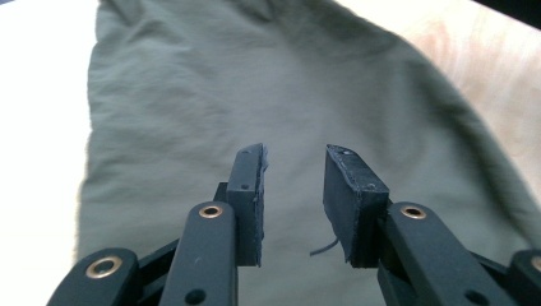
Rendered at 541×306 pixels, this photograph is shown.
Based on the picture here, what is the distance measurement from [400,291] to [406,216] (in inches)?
0.66

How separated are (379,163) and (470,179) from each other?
77 mm

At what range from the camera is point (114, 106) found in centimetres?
21.6

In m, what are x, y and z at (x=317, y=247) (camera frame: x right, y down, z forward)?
(0.030, 0.061, 0.179)

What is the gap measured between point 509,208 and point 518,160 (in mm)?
68

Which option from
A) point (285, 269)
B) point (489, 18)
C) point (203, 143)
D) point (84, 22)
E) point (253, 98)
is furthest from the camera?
point (489, 18)

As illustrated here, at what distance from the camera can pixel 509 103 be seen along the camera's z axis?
0.971ft

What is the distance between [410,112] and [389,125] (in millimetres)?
25

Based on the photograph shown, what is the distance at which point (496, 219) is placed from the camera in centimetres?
21.2

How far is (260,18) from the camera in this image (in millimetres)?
289

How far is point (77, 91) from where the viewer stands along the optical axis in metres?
0.228

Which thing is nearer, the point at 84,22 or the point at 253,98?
the point at 253,98

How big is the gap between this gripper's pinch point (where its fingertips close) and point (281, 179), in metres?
0.088

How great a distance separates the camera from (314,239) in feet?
0.597

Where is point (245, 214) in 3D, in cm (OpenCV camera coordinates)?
(-0.7, 1.8, 7.9)

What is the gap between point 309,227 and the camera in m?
0.186

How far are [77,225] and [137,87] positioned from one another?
11.2 centimetres

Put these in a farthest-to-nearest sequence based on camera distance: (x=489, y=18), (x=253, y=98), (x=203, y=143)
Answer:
(x=489, y=18), (x=253, y=98), (x=203, y=143)

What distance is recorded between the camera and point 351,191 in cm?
7.3

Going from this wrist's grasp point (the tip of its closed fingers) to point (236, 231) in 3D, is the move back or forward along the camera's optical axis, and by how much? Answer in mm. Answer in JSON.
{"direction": "back", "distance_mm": 42}

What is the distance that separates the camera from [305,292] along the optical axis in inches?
6.47

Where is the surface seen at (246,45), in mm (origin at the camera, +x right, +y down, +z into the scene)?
(-23, -106, 272)

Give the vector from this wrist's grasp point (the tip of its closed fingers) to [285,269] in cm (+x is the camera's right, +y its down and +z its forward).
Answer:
(-0.1, 6.4, 5.6)

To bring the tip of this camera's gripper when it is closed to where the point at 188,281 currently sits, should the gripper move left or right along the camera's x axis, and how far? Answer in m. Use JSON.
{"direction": "left", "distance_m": 0.025}

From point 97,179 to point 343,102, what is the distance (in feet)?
0.674

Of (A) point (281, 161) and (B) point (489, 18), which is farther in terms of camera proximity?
(B) point (489, 18)
